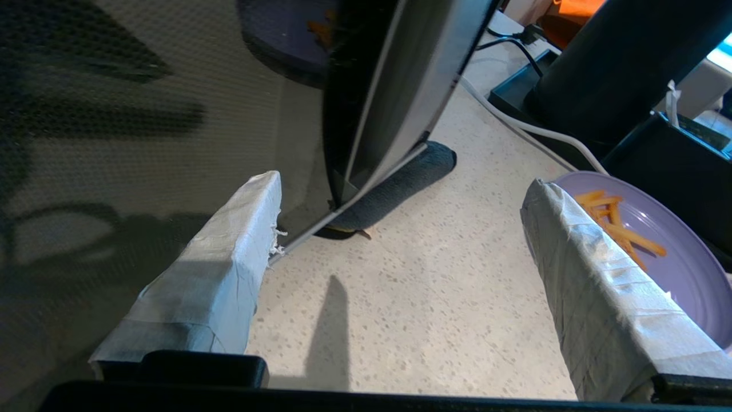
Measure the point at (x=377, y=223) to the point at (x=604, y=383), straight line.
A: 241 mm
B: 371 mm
A: 241 mm

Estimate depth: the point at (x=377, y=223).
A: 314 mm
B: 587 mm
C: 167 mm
A: 314 mm

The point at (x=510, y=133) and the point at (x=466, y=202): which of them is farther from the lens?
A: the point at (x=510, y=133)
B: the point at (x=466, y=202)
A: the point at (x=510, y=133)

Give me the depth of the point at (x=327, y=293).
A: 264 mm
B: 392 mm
A: 264 mm

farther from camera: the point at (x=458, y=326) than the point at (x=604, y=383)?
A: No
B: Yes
B: Yes

